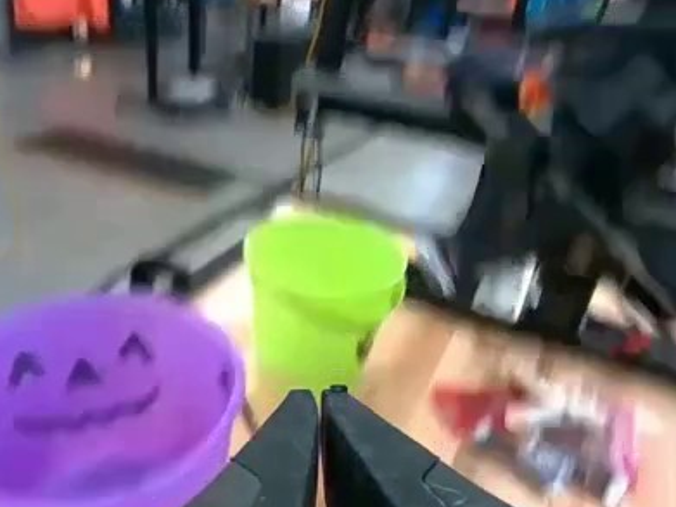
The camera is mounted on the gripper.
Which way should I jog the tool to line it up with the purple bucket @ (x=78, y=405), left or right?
left

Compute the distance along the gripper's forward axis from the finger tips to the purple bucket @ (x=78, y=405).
26.3 cm

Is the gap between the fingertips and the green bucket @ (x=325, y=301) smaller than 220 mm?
no

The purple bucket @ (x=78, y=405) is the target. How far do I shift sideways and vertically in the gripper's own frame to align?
14.9 cm left, then 14.5 cm down

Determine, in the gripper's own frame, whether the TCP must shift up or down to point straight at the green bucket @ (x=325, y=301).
down

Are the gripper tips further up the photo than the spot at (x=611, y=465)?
yes

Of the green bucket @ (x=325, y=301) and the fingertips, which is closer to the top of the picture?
the green bucket @ (x=325, y=301)

